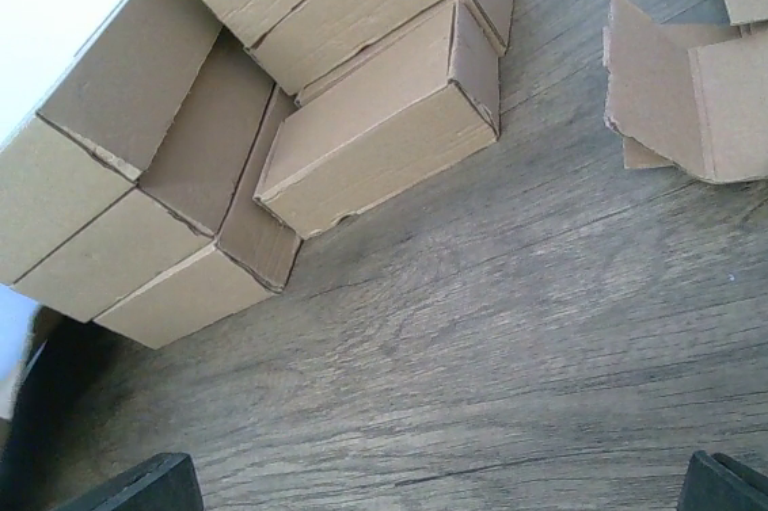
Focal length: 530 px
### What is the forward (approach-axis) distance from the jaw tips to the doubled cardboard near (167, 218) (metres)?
0.269 metres

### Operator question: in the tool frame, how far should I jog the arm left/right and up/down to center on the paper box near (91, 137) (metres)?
0.204 metres left, then 0.025 metres up

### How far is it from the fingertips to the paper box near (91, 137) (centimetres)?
31.8 centimetres

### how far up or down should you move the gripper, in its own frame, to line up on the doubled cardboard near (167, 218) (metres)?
0.033 metres down

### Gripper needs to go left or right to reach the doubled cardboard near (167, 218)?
left

